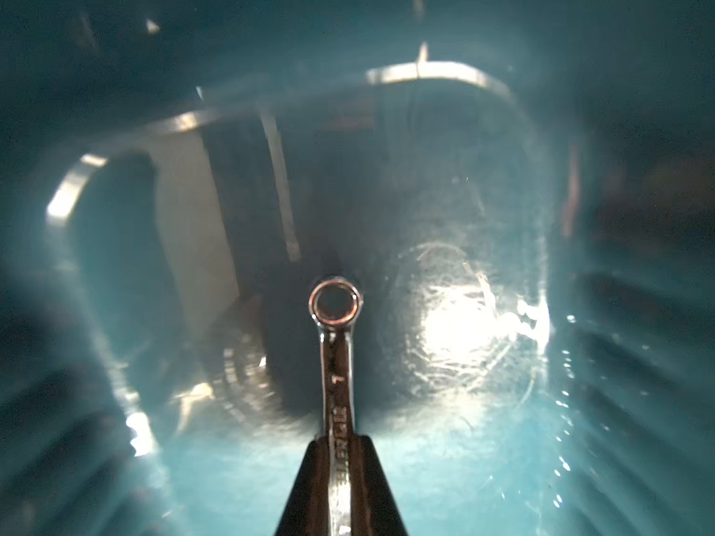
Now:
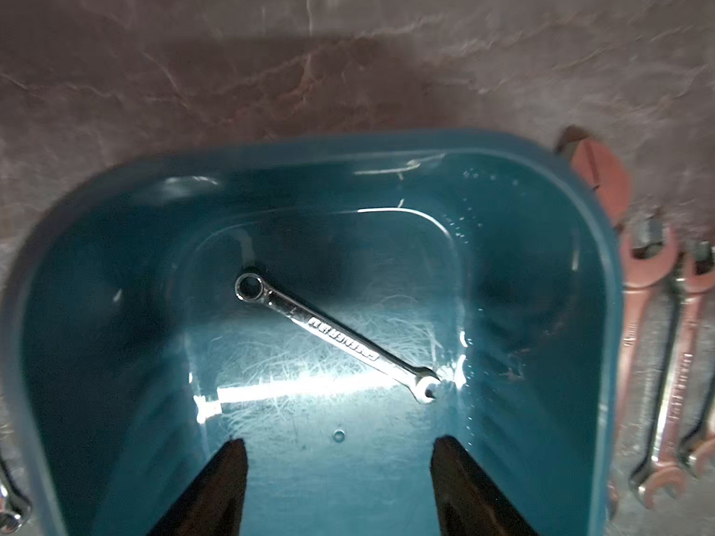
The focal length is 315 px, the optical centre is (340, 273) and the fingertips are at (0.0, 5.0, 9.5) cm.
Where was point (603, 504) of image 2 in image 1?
out of view
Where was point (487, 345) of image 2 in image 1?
[601, 322]
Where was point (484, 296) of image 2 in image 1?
[603, 234]
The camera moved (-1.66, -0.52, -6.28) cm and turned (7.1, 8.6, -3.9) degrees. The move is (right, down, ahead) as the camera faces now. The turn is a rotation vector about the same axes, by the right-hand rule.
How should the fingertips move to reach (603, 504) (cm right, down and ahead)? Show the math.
Same point in image 1: out of view, so can't triangulate
Depth by eye ≈ 10.6 cm
Right of the camera ≈ 8.9 cm
Down from the camera ≈ 7.3 cm
Offset = (right, down, depth) - fingertips = (8.9, 7.3, 10.6) - (0.0, 5.0, 9.5) = (8.9, 2.3, 1.1) cm
Is that point where the fingertips would close? no
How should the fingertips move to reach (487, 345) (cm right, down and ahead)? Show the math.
Same point in image 1: (601, 322)
Lens distortion: small
Without the rotation = (601, 322) rotated by (-7.1, -8.6, 3.9) degrees = (531, 371)
Shift in x = 531 - 487 = 44 px
Pixels from centre = 531 - 340 = 191 px
Depth = (focal length * move right - pixels from centre * move ahead) / shift = (315 * (-1.66) - 191 * (-6.28)) / 44 = (-522.9 - (-1199.48)) / 44 = 676.58 / 44 = 15.4 cm
Right of the camera ≈ 7.2 cm
Down from the camera ≈ 3.3 cm
Offset = (right, down, depth) - fingertips = (7.2, 3.3, 15.4) - (0.0, 5.0, 9.5) = (7.2, -1.7, 5.9) cm
Is that point where the fingertips would close? no
